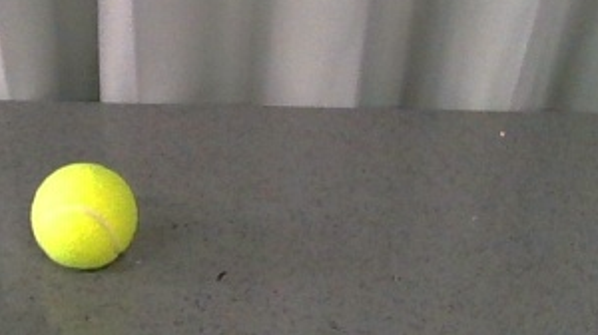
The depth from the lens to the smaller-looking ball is 49 cm.
